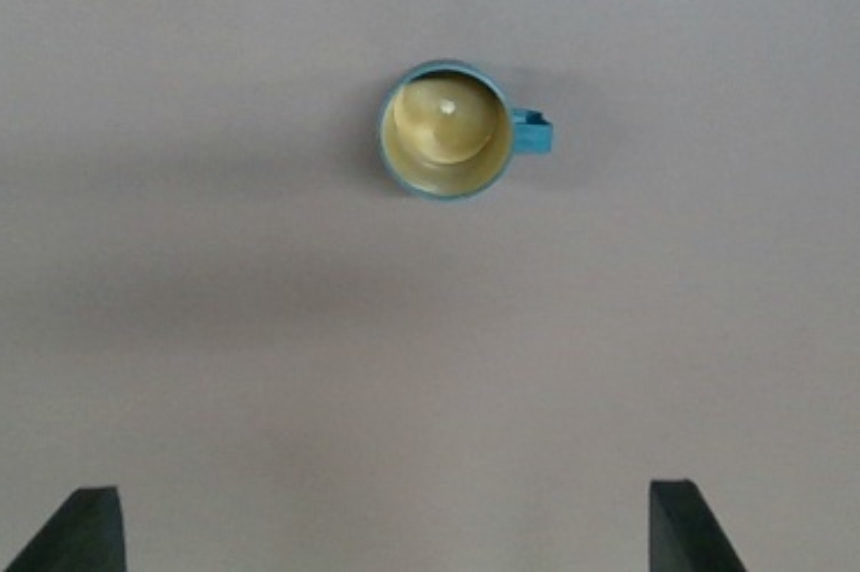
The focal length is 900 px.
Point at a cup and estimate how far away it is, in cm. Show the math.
Position in the image: (453, 134)
Edge pixels: (403, 186), (499, 90)
Apparent span = √((499 − 403)² + (186 − 90)²) = 136 px
Physical span ≈ 9.0 cm
Depth = focal length × physical span ÷ apparent span = 900 × 9.0 ÷ 136 = 59.6 cm
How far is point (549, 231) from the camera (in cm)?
63.7
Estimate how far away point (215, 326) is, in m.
0.655
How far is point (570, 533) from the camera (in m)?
0.680
